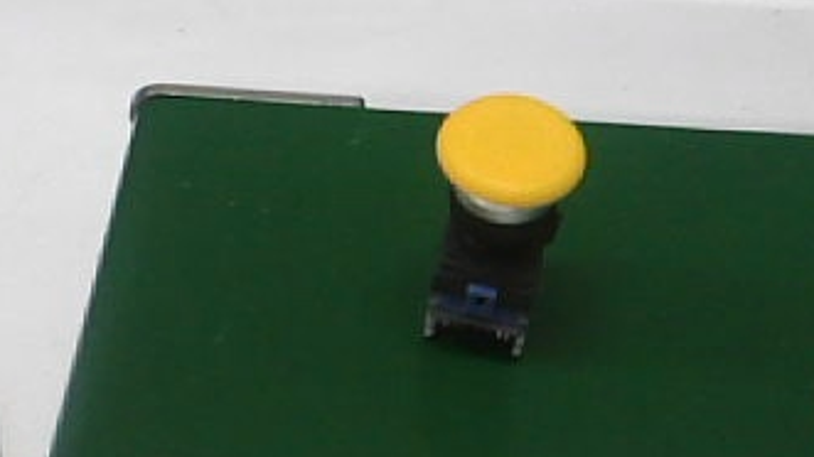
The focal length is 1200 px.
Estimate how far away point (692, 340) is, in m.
0.361
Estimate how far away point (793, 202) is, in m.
0.399
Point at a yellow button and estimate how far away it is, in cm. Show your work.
Location: (512, 151)
Edges: (438, 135), (585, 165)
Size in the image = √((585 - 438)² + (165 - 135)²) = 150 px
Real size ≈ 3.8 cm
Depth = focal length · real size / size in the image = 1200 · 3.8 / 150 = 30.4 cm
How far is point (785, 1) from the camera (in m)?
0.571
